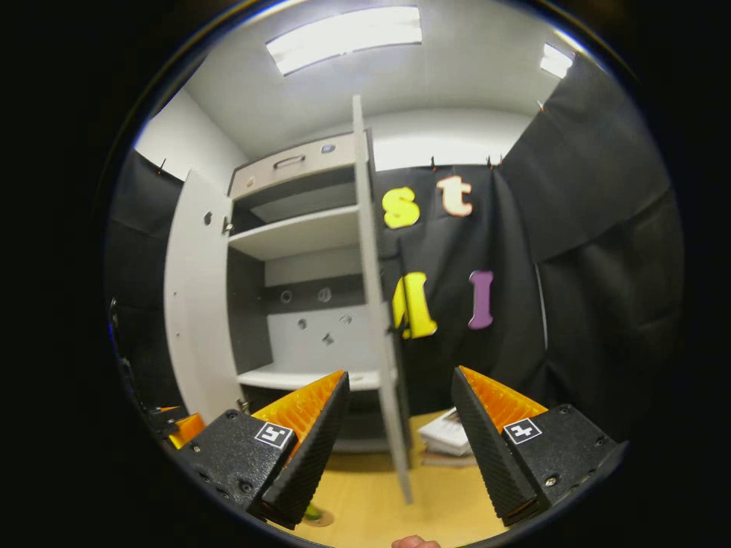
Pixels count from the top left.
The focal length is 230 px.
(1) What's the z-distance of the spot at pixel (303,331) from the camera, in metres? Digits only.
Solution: 0.802
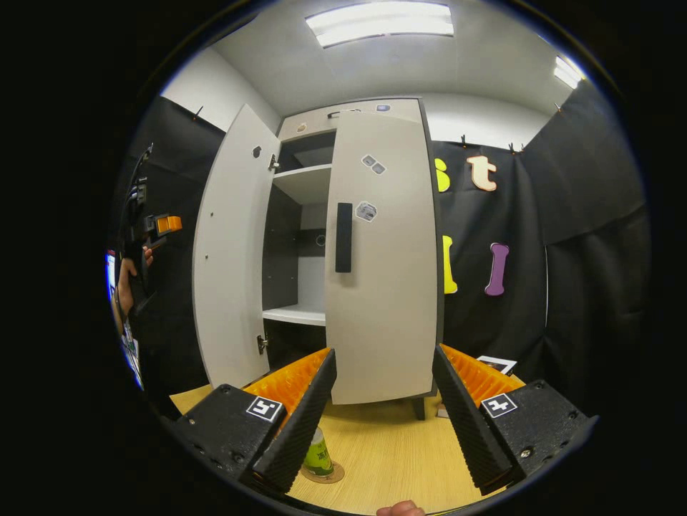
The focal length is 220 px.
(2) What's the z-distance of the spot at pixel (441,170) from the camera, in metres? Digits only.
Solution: 0.990
